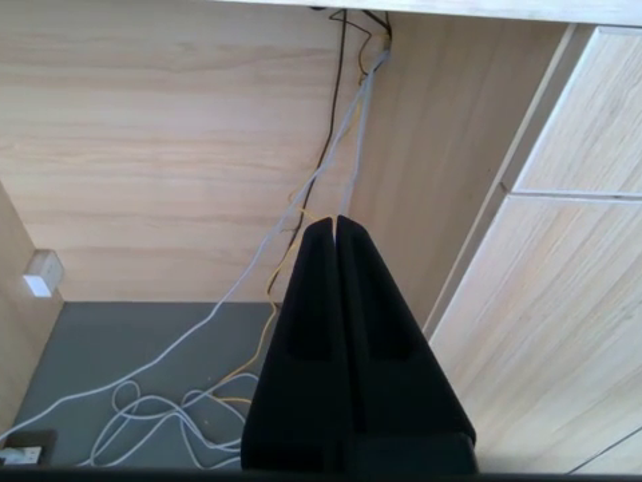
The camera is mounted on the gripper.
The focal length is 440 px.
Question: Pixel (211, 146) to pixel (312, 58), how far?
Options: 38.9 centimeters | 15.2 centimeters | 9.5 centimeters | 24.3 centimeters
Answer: 24.3 centimeters

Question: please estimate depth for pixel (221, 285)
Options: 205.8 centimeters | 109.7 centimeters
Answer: 109.7 centimeters

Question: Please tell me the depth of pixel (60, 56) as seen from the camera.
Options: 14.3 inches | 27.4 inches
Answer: 27.4 inches

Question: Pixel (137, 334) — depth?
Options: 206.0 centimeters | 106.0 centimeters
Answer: 106.0 centimeters

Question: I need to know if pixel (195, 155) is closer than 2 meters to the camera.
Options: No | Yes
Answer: Yes

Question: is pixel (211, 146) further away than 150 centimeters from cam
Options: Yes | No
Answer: No

